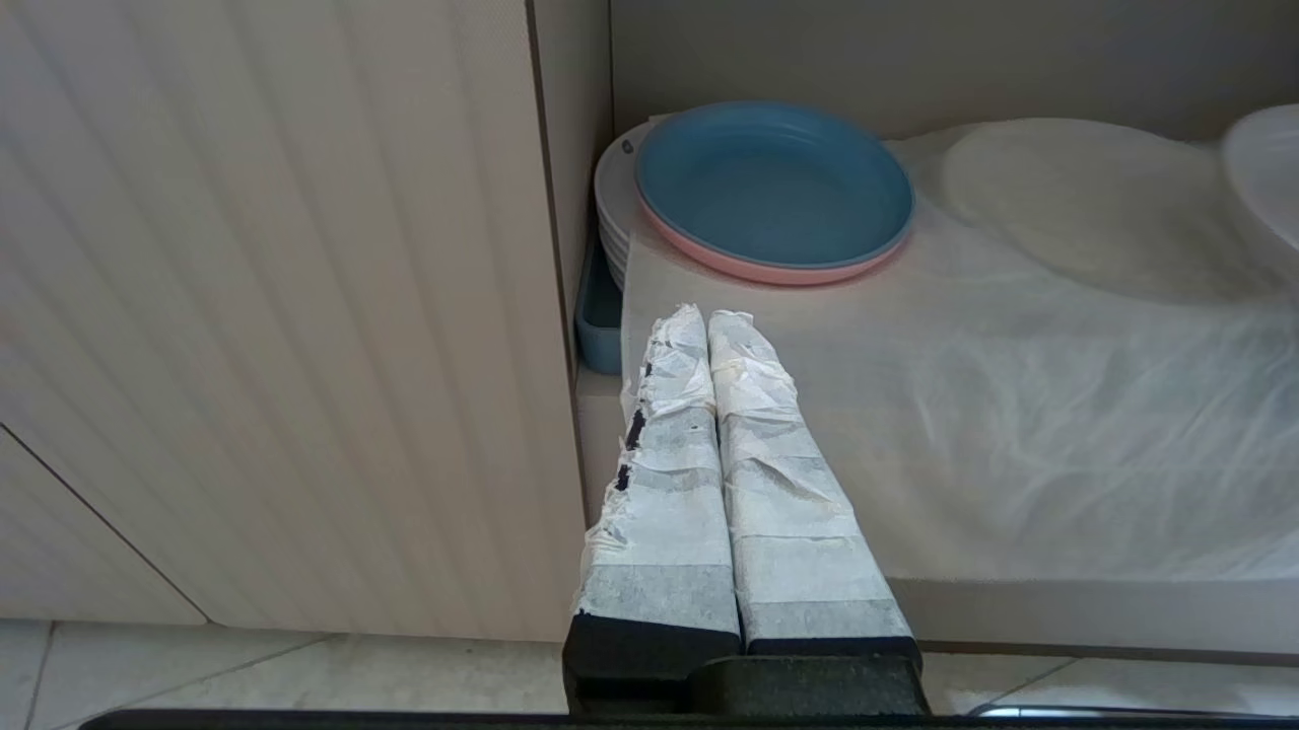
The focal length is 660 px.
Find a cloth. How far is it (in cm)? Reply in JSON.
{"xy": [965, 427], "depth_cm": 42.0}
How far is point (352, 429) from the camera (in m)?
0.421
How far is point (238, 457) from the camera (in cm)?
44.9
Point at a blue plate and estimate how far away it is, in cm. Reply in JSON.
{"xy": [776, 188], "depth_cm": 47.5}
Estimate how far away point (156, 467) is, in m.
0.465
